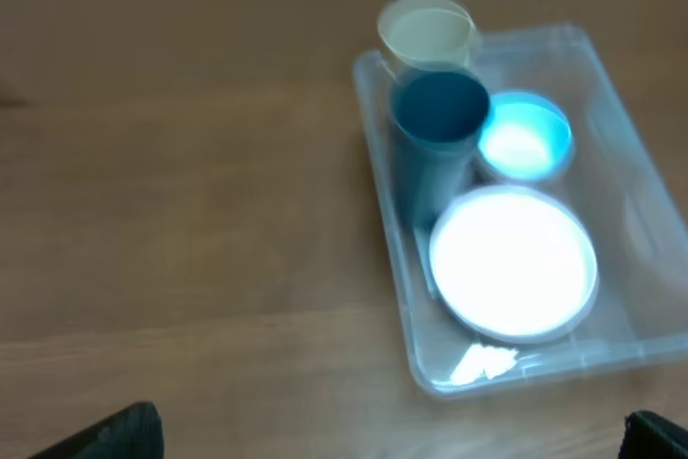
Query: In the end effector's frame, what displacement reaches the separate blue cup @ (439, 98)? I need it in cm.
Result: Right 4.0 cm, up 1.4 cm and forward 40.0 cm
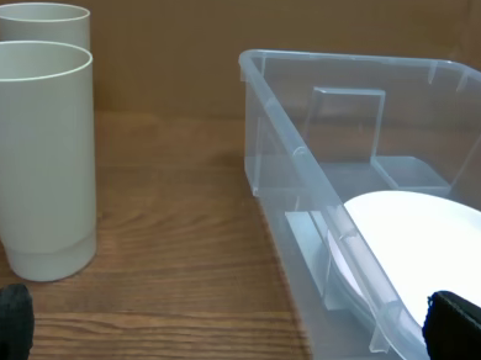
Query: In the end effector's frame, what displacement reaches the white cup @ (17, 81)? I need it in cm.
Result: Left 11.9 cm, up 1.5 cm and forward 14.9 cm
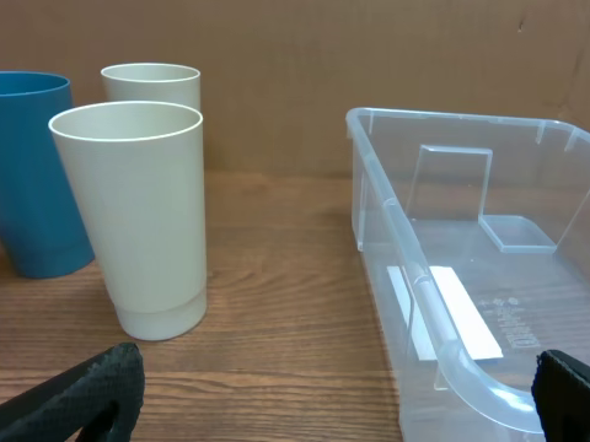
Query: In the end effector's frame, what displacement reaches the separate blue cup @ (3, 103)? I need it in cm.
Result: Left 23.9 cm, up 2.5 cm and forward 21.5 cm
